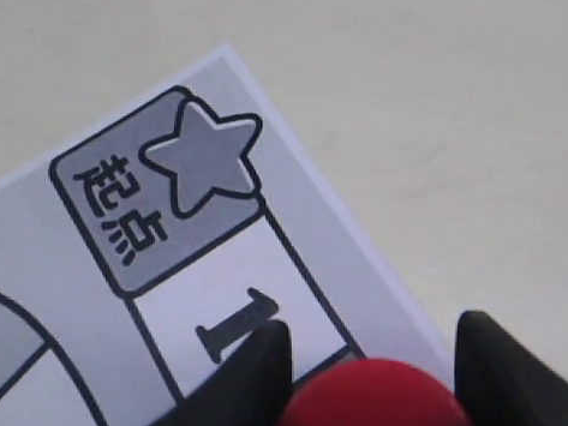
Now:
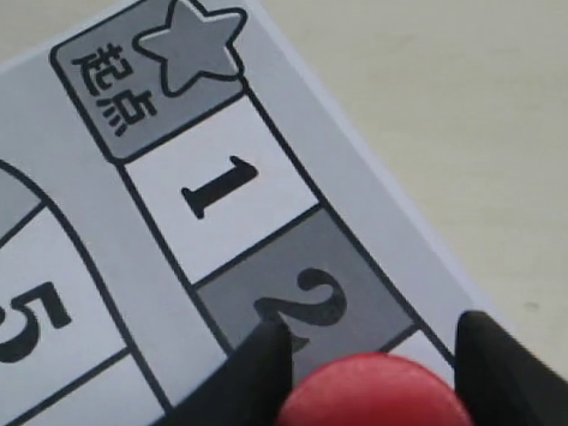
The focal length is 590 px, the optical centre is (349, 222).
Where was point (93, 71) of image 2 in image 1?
[96, 188]
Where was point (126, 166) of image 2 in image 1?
[136, 300]
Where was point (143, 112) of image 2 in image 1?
[152, 236]
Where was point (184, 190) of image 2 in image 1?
[199, 328]
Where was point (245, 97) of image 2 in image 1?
[263, 219]
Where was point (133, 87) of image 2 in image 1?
[141, 206]
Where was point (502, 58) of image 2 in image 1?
[542, 173]
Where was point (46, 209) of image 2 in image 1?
[50, 351]
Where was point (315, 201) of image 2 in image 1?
[342, 342]
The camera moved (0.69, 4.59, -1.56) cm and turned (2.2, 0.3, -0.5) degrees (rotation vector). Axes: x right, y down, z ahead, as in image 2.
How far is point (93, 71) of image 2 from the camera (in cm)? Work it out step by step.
In image 1: (96, 188)
Lens distortion: small
With the camera's turn undone = (96, 188) rotated by (-2.2, -0.3, 0.5) degrees = (93, 208)
Disparity in y = 208 − 71 = 137 px
Pixels from centre = 208 − 222 = -14 px
Depth = (focal length × move down − pixels from centre × move ahead) ÷ disparity = (590 × 4.59 − (-14) × (-1.56)) ÷ 137 = (2708.1 − 21.84) ÷ 137 = 2686.26 ÷ 137 = 19.6 cm
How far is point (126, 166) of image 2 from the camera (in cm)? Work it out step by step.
In image 1: (136, 300)
Lens distortion: small
With the camera's turn undone = (136, 300) rotated by (-2.2, -0.3, 0.5) degrees = (130, 321)
Disparity in y = 321 − 166 = 155 px
Pixels from centre = 321 − 222 = 99 px
Depth = (focal length × move down − pixels from centre × move ahead) ÷ disparity = (590 × 4.59 − 99 × (-1.56)) ÷ 155 = (2708.1 − (-154.44)) ÷ 155 = 2862.54 ÷ 155 = 18.5 cm
